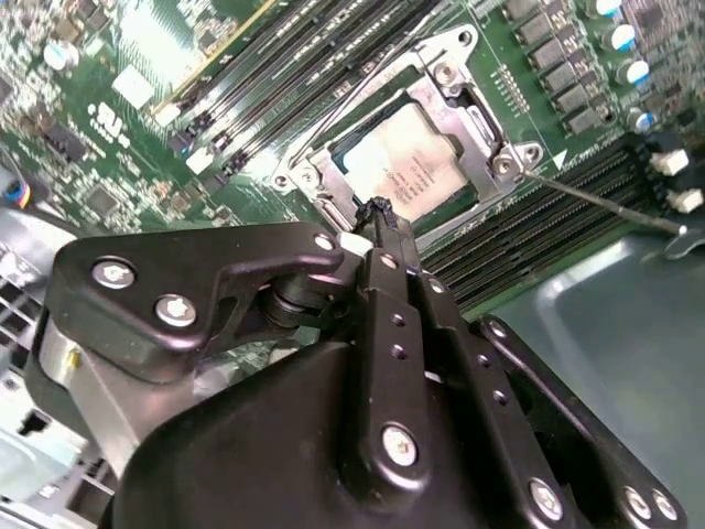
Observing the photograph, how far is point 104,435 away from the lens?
70mm

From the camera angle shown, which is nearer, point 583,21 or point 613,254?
point 583,21

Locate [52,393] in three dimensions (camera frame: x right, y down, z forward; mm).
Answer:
(-56, 25, 81)

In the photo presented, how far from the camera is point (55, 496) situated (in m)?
0.20

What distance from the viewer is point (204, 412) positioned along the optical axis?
6.4cm

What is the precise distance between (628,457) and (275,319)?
0.09 m

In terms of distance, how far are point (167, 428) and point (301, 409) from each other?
0.068 ft

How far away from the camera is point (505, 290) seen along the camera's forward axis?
223 millimetres

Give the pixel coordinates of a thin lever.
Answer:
(595, 198)

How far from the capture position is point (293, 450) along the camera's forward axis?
6.5 centimetres

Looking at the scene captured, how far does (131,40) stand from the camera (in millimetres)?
170

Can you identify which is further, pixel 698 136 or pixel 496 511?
pixel 698 136

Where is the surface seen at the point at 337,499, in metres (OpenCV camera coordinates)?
(-0.002, 0.034, 0.061)

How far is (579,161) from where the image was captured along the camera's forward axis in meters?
0.19

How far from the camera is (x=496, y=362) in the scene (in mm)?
100

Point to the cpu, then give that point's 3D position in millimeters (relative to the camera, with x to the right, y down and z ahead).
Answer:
(413, 165), at (26, -40, 184)

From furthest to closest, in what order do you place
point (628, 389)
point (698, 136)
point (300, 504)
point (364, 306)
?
point (698, 136) > point (628, 389) > point (364, 306) > point (300, 504)

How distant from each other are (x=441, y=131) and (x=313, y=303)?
3.84 inches

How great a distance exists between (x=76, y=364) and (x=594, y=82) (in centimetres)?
19.7
